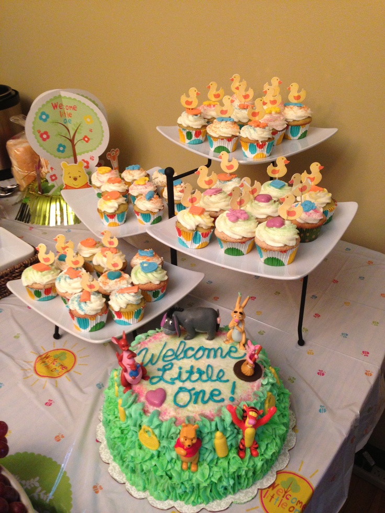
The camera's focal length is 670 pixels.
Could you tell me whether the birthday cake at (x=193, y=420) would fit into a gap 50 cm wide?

yep

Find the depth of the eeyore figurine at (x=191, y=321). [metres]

roughly 0.920 m

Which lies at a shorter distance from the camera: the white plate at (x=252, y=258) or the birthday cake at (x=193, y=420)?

the birthday cake

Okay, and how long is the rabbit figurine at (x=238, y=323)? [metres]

roughly 0.077 m

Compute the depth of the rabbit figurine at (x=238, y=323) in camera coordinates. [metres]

roughly 0.925 m

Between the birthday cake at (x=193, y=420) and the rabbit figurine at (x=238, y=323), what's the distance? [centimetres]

roughly 15.9 cm

